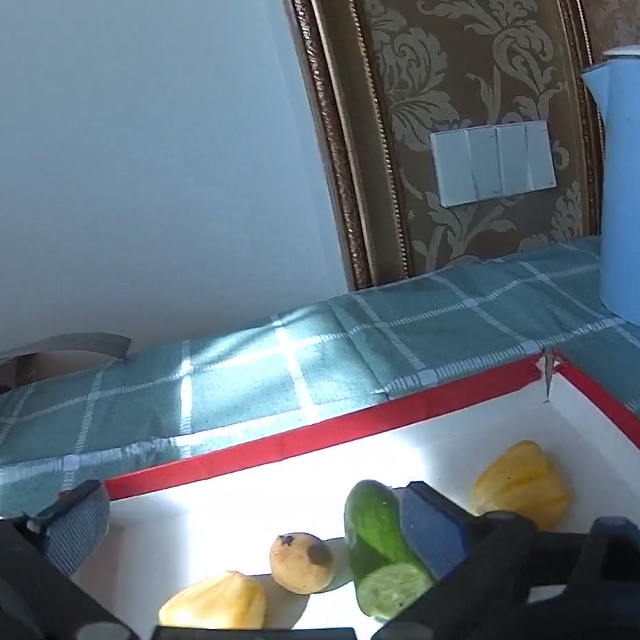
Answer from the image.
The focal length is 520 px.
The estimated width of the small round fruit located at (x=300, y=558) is 2.9 cm.
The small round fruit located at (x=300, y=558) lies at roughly 21.8 cm from the camera.
